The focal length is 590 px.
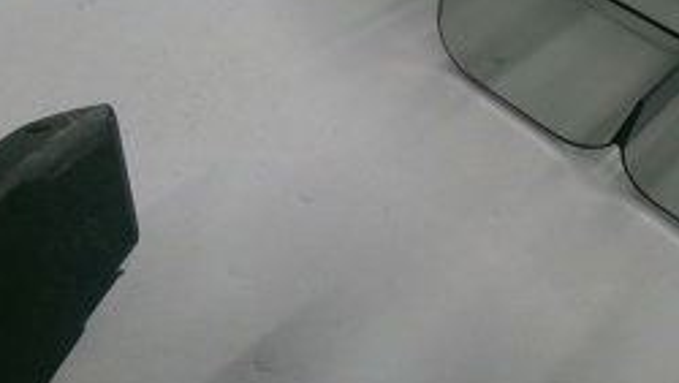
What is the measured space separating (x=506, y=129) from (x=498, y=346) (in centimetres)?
6.2

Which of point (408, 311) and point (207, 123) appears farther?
point (207, 123)

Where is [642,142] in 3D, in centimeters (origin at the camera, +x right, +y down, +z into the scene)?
(8.1, -1.3, 15.1)

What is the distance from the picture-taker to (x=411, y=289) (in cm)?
12.8

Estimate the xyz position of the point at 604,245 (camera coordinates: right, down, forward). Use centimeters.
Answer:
(6.3, 1.3, 13.5)

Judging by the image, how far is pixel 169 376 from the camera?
117 mm

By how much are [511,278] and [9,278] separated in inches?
3.89

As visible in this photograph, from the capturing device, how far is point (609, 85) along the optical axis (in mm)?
133

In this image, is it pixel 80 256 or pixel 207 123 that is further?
pixel 207 123

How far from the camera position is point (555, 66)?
0.461ft

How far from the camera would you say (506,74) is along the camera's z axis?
15.6cm

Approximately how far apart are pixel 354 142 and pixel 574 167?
0.189ft

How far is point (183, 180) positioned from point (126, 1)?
73 mm

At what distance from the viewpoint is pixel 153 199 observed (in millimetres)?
141

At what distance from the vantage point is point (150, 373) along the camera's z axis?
0.386ft

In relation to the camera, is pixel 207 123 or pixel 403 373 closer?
pixel 403 373

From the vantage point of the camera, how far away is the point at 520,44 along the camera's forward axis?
14.5cm

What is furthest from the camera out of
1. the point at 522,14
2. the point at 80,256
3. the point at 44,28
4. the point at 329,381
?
the point at 44,28

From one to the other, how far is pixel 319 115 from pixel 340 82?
0.01 metres

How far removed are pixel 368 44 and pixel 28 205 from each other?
12.5cm

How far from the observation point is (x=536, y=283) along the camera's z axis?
0.13 meters

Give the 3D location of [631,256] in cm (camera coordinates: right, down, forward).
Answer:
(6.9, 1.5, 13.3)

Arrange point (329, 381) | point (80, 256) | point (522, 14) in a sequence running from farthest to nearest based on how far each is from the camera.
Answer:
point (522, 14), point (329, 381), point (80, 256)
